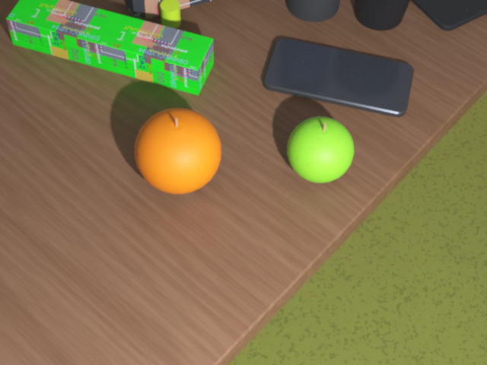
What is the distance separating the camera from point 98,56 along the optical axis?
2.728 ft

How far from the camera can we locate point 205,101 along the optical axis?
826 mm

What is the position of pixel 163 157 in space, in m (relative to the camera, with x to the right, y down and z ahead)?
(-0.070, -0.022, 0.707)

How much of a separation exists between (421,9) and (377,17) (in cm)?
6.7

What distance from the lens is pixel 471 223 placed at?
1534 mm

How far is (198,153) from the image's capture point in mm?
711

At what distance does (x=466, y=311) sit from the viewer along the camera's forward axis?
1.428 metres

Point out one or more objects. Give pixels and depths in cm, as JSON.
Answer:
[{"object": "box", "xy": [113, 42], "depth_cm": 81.6}]

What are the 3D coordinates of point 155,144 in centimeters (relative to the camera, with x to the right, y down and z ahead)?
(-7.7, -3.3, 71.0)

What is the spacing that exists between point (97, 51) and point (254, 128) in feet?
0.587

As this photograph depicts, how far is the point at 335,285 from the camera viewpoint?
4.756 ft

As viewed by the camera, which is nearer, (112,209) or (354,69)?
(112,209)

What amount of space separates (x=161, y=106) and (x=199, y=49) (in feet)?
0.224

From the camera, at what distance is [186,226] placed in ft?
2.430

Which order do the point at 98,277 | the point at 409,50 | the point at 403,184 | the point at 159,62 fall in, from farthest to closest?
the point at 403,184 → the point at 409,50 → the point at 159,62 → the point at 98,277

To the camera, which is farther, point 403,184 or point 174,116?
point 403,184

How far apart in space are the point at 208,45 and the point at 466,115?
3.276 ft

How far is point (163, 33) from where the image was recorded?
0.825m
